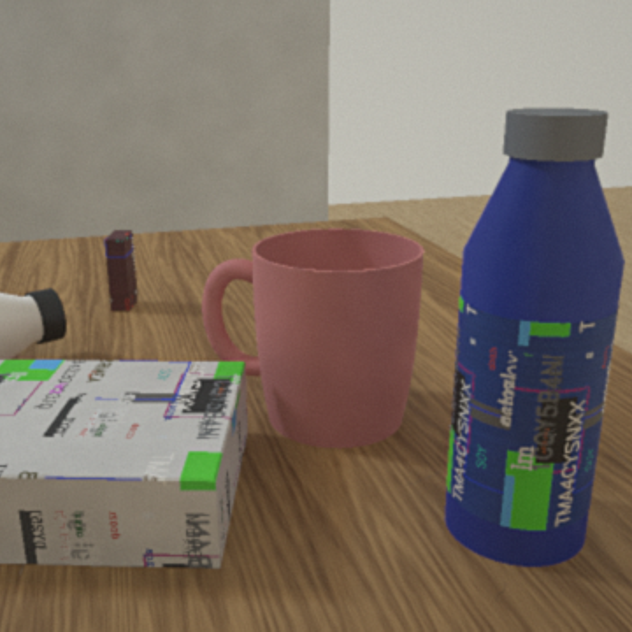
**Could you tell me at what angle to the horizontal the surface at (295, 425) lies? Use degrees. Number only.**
80

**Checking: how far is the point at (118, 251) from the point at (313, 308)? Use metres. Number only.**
0.229

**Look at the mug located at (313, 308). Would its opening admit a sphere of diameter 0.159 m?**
no

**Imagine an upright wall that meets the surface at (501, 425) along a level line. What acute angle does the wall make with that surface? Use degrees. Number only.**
0

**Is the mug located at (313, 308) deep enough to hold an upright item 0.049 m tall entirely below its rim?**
yes

